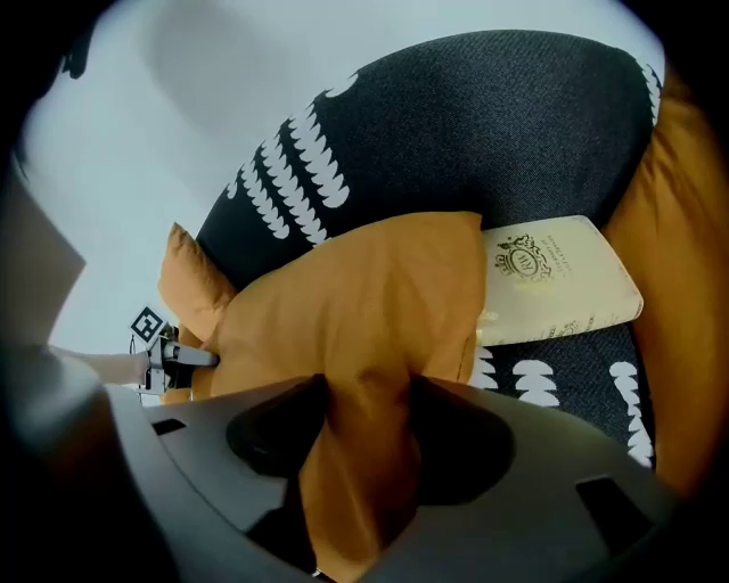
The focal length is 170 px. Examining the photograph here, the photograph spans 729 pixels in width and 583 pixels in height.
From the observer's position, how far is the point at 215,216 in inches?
12.37

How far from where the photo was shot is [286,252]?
324 millimetres

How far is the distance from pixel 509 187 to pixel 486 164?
0.139 feet

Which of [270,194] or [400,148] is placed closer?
[400,148]

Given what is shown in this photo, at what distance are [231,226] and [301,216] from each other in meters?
0.201

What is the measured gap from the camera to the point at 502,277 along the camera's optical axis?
17.4 cm

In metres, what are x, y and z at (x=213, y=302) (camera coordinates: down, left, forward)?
(0.031, 0.441, 0.398)

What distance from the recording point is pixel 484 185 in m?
0.164

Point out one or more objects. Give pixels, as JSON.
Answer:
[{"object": "orange pillow", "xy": [365, 302]}]

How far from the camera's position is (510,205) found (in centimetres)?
17.1

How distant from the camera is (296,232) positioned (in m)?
0.284

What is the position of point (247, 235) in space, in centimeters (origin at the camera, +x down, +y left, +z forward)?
(-12.2, 25.7, 31.8)

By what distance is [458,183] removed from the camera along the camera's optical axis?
172 mm

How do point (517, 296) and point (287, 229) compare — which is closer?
point (517, 296)

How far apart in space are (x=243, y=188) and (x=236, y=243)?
0.485 feet

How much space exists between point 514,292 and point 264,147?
400 millimetres

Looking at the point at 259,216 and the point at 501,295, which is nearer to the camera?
the point at 501,295

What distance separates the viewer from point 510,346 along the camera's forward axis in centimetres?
15.5
